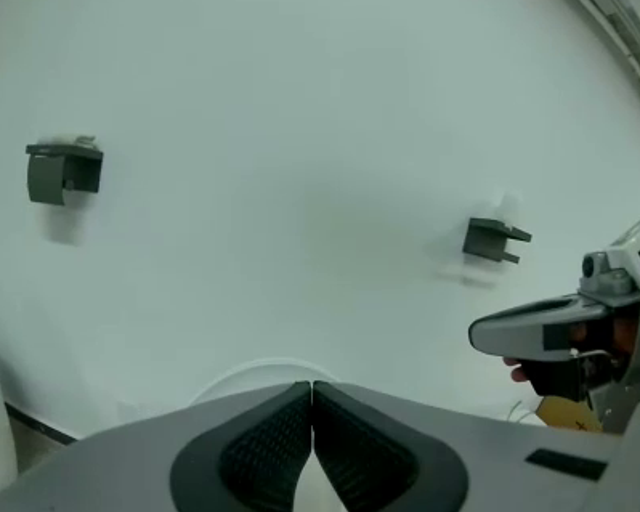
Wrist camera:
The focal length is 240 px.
> Where along the depth axis is the spot at pixel [101, 379], counting from the camera, in metres?
0.529
> Has the spot at pixel [320, 76] got more than 1 m of space between it and the camera? Write 1 for yes and 0 for no.
0
> whats closer to the camera the spot at pixel [138, 230] or the spot at pixel [392, 421]
spot at pixel [392, 421]
> Report the depth value at the spot at pixel [409, 204]. Report lengths in metres.
0.583
> What is the depth value of the spot at pixel [360, 312], in metres?
0.613
> What distance is there between the spot at pixel [409, 204] and the spot at pixel [443, 199], in metres?
0.103
